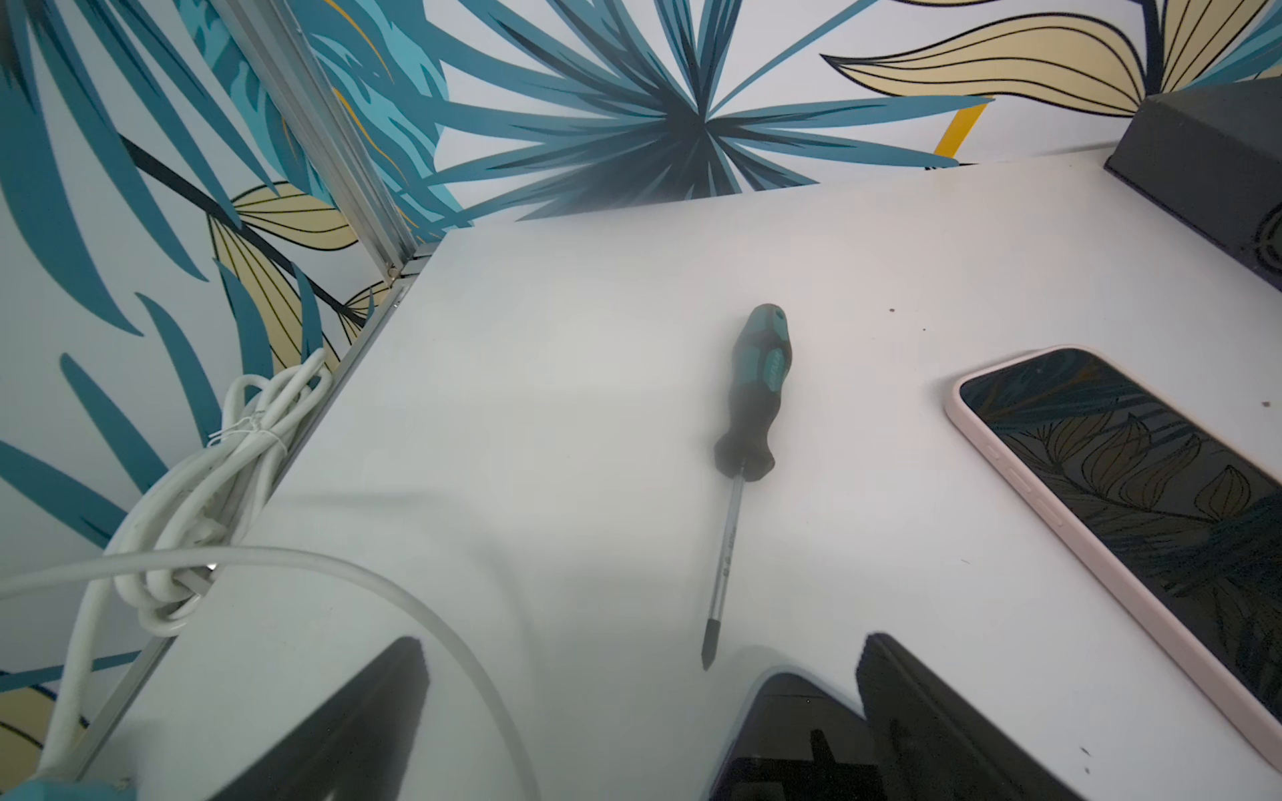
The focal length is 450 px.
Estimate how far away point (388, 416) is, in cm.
27.5
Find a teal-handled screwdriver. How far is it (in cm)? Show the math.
Location: (753, 388)
Edges: (708, 666), (769, 304)
Size in the image = √((769 − 708)² + (666 − 304)²) = 367 px
Physical size ≈ 16.5 cm
Depth = focal length × physical size ÷ size in the image = 450 × 16.5 ÷ 367 = 20.2 cm
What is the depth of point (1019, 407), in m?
0.199
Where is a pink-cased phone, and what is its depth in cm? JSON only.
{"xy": [1137, 499], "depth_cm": 16.6}
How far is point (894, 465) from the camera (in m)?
0.200
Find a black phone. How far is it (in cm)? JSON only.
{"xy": [798, 728], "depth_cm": 13.7}
